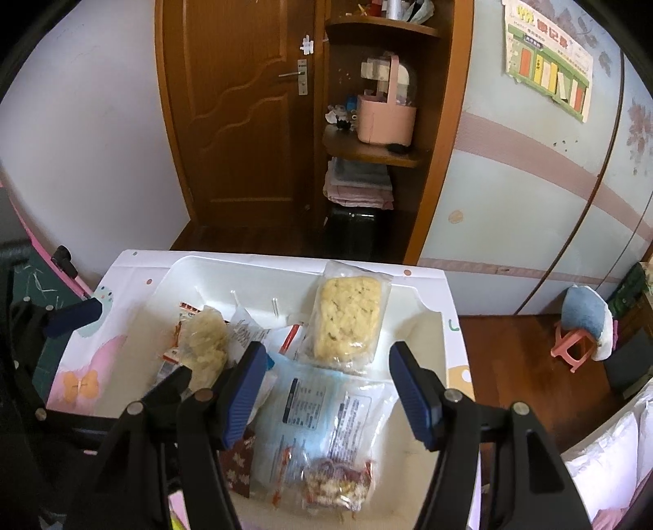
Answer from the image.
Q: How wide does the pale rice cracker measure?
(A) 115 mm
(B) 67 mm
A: B
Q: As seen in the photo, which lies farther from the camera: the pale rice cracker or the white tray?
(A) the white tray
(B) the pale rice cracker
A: A
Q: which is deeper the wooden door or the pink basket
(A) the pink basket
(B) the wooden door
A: B
